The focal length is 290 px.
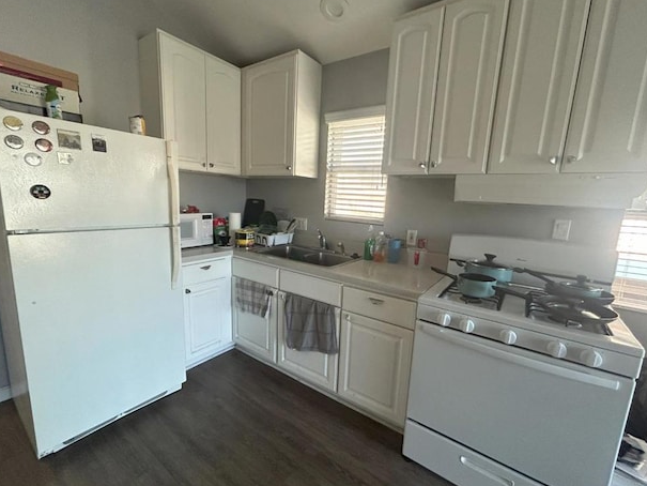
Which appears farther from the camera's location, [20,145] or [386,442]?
[386,442]

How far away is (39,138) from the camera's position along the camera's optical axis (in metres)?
1.33

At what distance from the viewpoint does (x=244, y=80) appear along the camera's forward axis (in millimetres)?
2593

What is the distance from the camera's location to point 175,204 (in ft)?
6.04

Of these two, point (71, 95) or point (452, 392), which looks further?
point (71, 95)

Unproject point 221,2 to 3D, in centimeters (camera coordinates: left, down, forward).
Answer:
(76, -179, 224)

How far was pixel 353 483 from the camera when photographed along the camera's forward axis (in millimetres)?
1451

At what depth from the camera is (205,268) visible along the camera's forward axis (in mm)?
2229

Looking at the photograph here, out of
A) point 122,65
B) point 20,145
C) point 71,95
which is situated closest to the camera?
point 20,145

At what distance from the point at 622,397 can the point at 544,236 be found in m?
0.96

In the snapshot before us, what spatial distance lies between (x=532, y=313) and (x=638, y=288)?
0.89m

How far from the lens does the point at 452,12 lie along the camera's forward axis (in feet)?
5.18

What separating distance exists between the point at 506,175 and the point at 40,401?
2601mm

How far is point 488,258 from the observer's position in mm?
1664

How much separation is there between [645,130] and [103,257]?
2596mm

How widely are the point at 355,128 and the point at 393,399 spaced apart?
1.97m

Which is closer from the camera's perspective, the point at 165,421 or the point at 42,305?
the point at 42,305

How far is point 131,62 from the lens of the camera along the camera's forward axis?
2247 mm

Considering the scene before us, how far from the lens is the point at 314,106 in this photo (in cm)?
247

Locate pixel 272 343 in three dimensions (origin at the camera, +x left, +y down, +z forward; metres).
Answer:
(0.39, 0.76, 2.24)

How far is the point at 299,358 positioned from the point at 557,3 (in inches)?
93.9

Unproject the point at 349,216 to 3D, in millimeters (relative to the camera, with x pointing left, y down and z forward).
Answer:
(-224, -222, 2528)

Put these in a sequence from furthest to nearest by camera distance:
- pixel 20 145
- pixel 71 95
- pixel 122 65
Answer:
pixel 122 65, pixel 71 95, pixel 20 145
